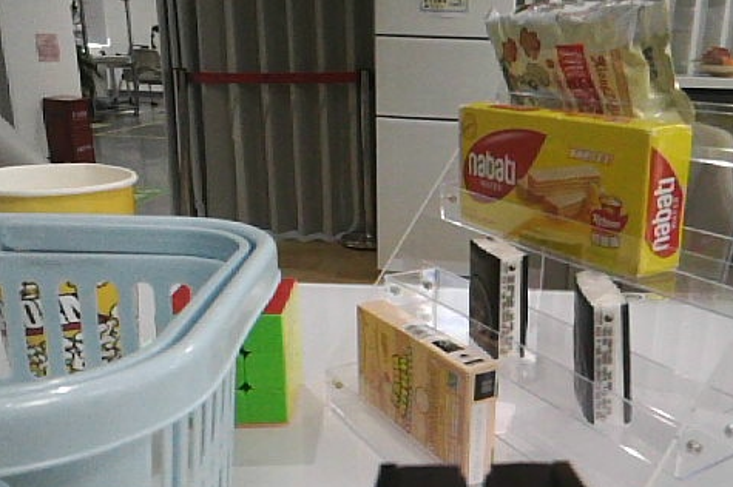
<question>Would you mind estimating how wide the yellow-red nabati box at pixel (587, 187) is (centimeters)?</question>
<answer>9.3 cm</answer>
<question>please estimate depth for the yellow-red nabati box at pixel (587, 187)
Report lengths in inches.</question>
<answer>19.1 in</answer>
